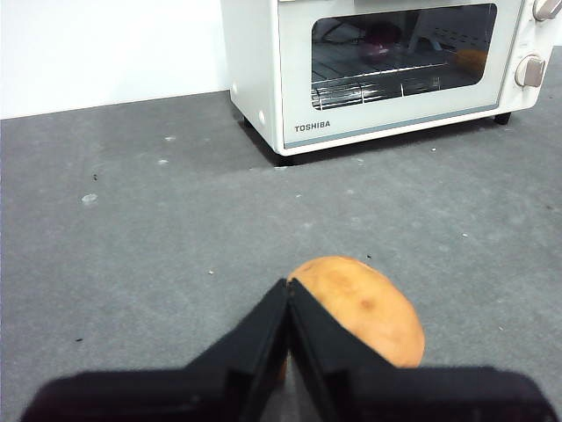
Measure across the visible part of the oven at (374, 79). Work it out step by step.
Physical size ≈ 39.8 cm
Edge pixels: (228, 79), (543, 79)
Size in the image = 543 - 228 = 315 px
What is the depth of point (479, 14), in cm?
43.8
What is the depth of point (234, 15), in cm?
46.6
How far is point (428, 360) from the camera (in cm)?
24.4
